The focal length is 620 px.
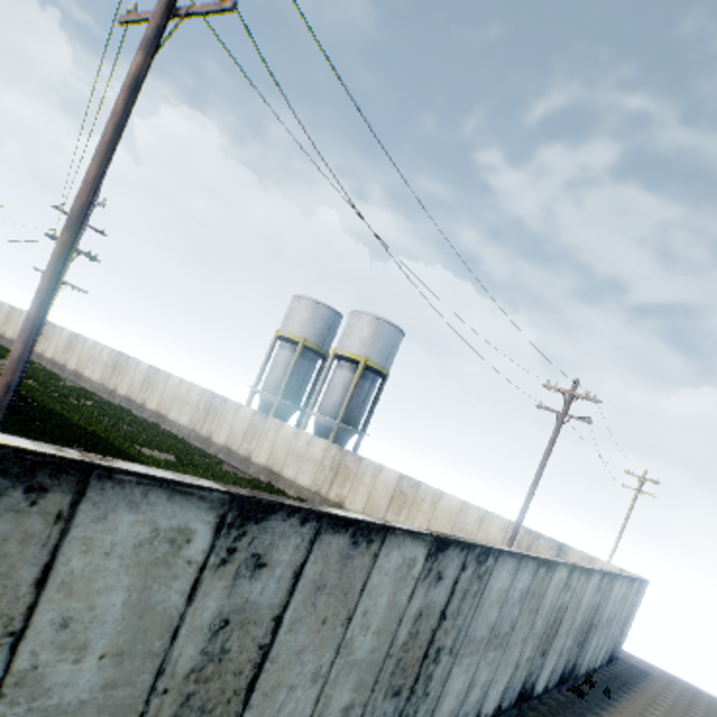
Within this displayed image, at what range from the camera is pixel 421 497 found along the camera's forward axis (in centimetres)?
2996

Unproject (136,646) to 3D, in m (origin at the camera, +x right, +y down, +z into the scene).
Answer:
(-1.55, 2.02, 4.08)

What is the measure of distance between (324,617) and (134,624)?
7.70 feet

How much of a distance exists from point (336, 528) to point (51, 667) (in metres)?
2.70

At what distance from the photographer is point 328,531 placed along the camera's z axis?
18.3 ft

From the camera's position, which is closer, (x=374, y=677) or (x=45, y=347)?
(x=374, y=677)

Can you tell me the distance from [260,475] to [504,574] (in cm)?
2710

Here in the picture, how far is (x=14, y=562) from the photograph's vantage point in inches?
129

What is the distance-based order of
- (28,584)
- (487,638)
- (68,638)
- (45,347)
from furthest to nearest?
(45,347) > (487,638) > (68,638) > (28,584)

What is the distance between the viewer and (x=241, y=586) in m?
4.80

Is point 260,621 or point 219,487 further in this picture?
point 260,621

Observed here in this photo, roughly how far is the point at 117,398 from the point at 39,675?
144 feet

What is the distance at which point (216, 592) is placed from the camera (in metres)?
4.59

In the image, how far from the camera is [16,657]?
339 centimetres

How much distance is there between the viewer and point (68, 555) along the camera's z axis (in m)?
3.52

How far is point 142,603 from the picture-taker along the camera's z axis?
13.3 ft

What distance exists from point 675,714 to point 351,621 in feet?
65.7

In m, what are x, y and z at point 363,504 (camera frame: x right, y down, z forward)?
(0.21, 7.75, 31.46)

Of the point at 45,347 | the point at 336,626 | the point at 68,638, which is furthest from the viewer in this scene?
the point at 45,347

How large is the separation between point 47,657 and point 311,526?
235cm

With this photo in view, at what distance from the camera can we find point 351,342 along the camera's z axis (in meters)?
42.5

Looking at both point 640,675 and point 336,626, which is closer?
point 336,626

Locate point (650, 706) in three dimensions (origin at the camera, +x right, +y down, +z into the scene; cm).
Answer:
(981, 1179, 1987)
